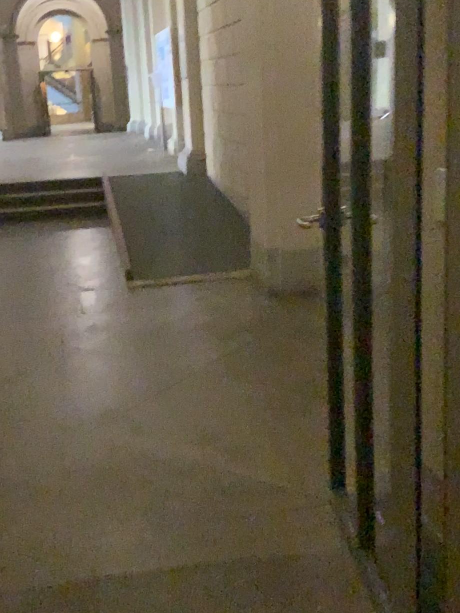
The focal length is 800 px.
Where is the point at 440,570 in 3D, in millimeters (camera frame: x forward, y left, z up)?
(1988, -506, -637)

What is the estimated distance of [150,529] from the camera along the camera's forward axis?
274cm

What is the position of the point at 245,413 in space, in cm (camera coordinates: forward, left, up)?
(368, -7, -49)

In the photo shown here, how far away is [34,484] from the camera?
307cm

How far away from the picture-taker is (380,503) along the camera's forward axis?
2.79 meters

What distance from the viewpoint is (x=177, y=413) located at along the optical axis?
3703mm

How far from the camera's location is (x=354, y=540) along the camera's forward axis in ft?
8.52

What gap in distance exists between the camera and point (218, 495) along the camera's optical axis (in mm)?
2954

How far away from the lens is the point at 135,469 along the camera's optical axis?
317 centimetres

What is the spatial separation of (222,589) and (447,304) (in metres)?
1.07

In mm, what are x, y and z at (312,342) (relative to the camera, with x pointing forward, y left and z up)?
(4586, -468, -200)

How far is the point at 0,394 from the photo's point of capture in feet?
13.0

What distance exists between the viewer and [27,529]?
9.07 ft
